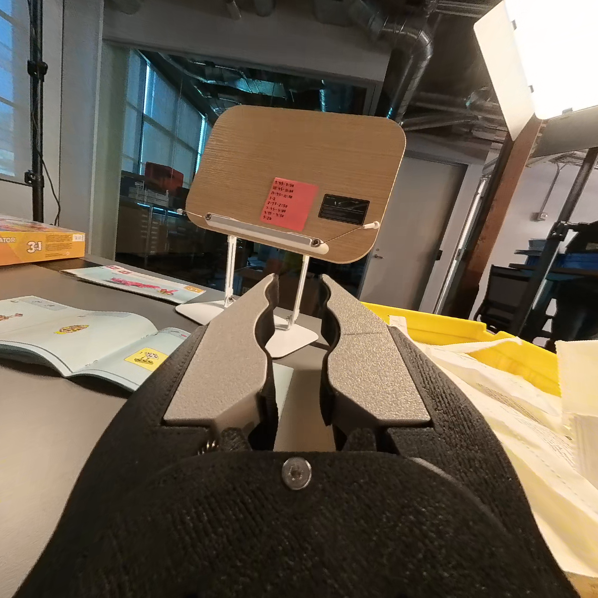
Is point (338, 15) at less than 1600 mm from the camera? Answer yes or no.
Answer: no
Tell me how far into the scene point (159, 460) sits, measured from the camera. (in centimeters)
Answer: 5.6 cm
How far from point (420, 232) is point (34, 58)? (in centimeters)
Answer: 404.3 cm
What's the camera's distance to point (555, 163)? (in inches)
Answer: 150.2 in
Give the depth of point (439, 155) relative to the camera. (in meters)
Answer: 3.467 m
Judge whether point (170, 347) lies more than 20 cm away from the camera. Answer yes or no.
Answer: yes
